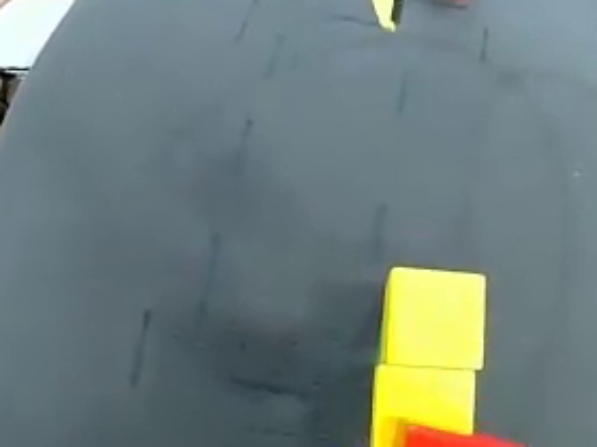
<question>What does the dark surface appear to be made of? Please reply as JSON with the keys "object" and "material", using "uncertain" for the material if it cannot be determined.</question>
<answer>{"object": "dark surface", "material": "uncertain"}</answer>
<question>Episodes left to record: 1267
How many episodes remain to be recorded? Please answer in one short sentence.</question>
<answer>There are 1267 episodes left to record.</answer>
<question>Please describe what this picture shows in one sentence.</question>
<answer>The picture shows two bright yellow blocks beside a partly visible red object on a dark grey surface with short dark marks, with further yellow and red items cut off at the top edge.</answer>
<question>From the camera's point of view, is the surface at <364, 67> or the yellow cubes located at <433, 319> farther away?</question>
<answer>The surface at <364, 67> is farther.</answer>
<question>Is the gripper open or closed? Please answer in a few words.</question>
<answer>It cannot be determined.</answer>
